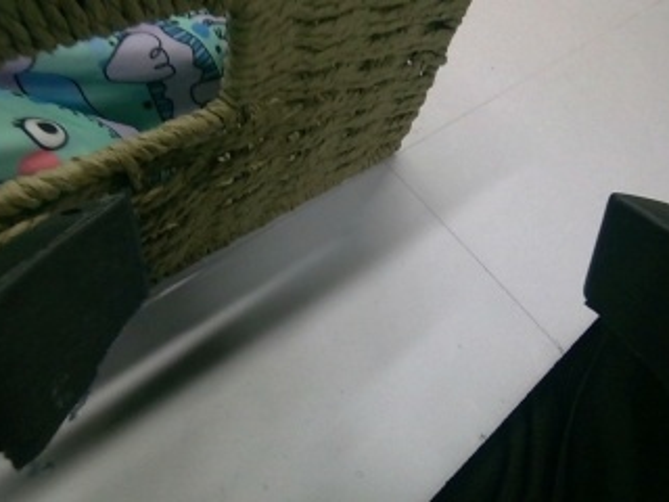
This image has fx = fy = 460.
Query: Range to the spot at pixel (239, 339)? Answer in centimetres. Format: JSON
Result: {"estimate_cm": 15.3}
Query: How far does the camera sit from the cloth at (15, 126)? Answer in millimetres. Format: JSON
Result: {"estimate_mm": 95}
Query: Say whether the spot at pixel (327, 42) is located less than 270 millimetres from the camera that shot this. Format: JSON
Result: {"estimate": true}
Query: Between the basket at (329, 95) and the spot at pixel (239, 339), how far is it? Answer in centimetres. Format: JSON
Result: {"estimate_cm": 8.4}
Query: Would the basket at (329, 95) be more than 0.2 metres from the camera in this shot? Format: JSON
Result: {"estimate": false}
